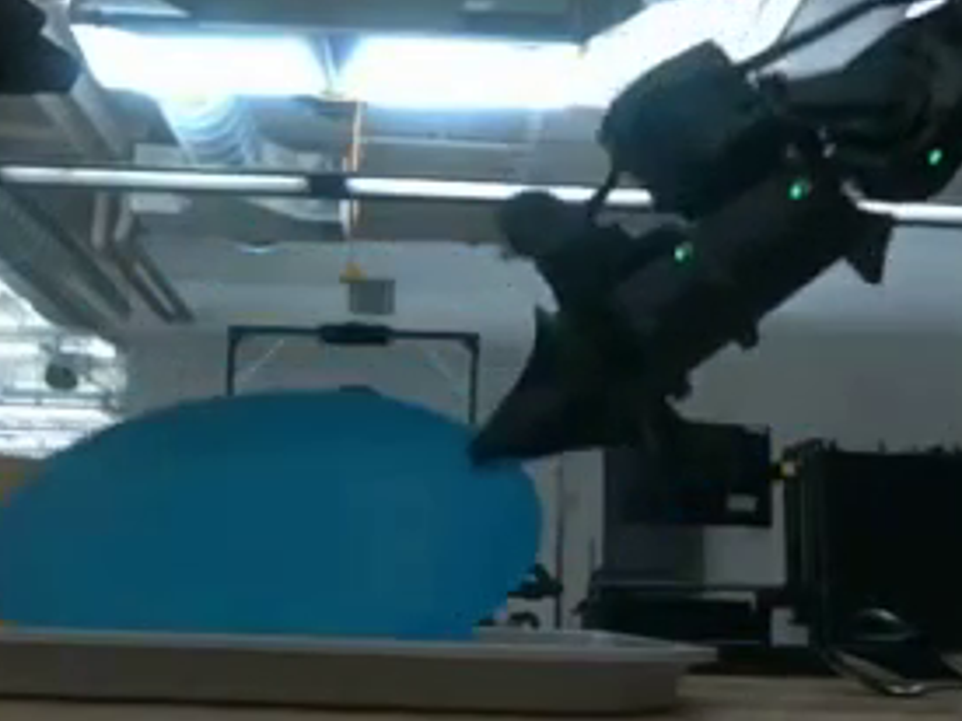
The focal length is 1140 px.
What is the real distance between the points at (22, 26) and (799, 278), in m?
0.355
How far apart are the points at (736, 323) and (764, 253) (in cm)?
3.5
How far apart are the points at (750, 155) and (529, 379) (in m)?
0.153
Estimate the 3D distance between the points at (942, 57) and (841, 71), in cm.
4.2
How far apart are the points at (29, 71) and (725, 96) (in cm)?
33.5
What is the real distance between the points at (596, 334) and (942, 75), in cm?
18.5
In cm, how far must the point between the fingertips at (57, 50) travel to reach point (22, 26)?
1.7
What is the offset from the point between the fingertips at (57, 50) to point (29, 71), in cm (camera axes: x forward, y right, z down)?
1.3, -1.4, 0.2
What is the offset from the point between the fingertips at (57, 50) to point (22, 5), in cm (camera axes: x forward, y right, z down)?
-1.7, -0.5, -0.7
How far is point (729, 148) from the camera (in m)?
0.553
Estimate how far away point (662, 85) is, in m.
0.565
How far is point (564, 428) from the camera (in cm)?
56.0
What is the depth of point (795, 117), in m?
0.520
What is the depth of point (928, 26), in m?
0.503
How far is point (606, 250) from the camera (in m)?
0.570
